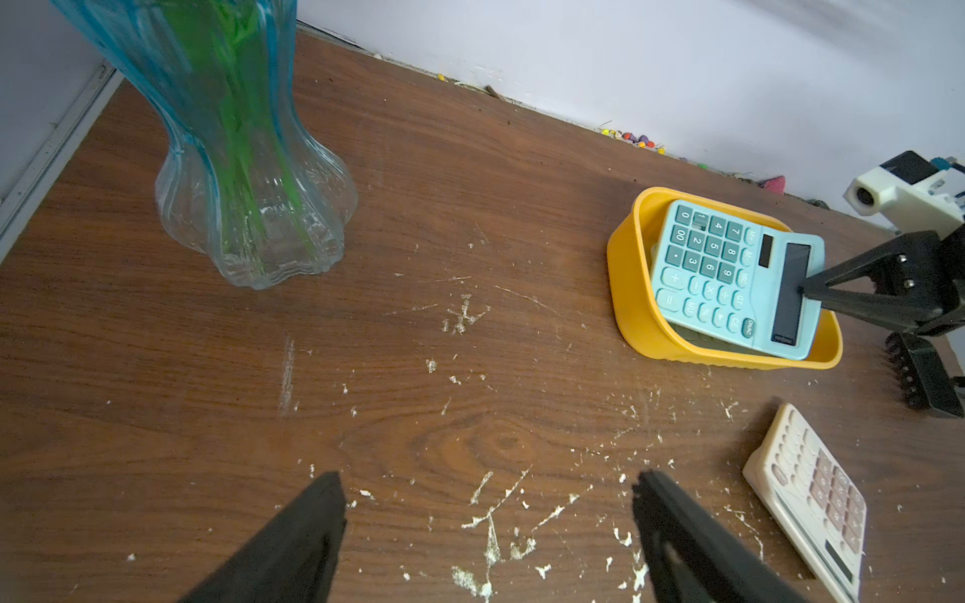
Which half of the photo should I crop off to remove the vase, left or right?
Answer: Left
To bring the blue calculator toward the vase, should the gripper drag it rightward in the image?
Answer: No
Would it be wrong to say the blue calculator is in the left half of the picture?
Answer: Yes
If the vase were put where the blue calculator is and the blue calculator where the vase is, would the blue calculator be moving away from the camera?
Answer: No
